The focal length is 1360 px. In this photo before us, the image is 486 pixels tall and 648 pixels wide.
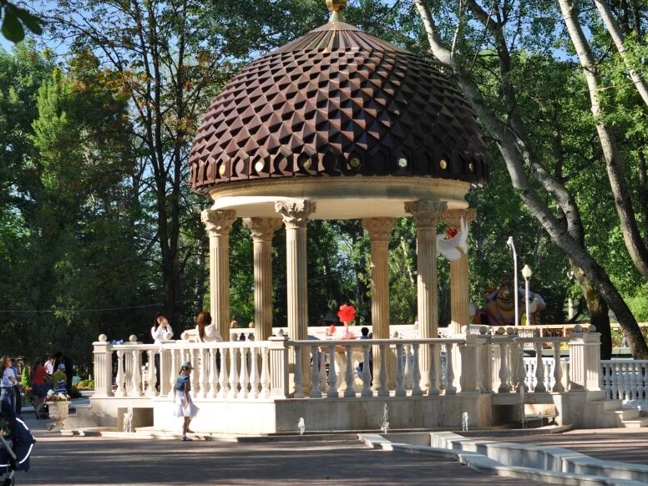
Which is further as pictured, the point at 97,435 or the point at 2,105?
the point at 2,105

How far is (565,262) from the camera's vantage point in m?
58.2

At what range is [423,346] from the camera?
75.0 feet

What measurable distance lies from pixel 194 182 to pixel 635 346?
10887 mm

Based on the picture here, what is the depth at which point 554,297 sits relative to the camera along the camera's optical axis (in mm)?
62085

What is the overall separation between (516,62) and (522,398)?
15.9 metres

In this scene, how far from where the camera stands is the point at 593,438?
2050cm

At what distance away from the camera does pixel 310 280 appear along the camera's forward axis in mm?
57382

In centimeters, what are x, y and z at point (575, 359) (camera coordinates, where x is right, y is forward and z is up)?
(431, 2330, -199)

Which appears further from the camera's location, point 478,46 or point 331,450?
point 478,46

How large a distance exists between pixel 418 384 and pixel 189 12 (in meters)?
23.9

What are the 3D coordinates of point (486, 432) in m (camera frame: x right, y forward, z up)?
(2.55, 21.37, -2.98)

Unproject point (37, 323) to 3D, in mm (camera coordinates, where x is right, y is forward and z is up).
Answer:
(-10881, 51974, -3056)

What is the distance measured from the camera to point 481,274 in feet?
196

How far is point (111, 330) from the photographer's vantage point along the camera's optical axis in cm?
5491

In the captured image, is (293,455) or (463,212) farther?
(463,212)

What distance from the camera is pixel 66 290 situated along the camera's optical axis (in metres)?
51.8

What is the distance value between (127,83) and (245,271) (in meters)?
10.5

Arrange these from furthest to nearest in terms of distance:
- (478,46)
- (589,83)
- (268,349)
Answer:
(478,46) → (589,83) → (268,349)

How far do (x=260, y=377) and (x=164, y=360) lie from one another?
2.41 m

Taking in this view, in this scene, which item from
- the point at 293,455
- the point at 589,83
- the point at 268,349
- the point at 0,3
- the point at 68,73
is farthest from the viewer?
the point at 68,73

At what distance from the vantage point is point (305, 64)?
78.3 feet

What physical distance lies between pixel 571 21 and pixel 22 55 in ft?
145
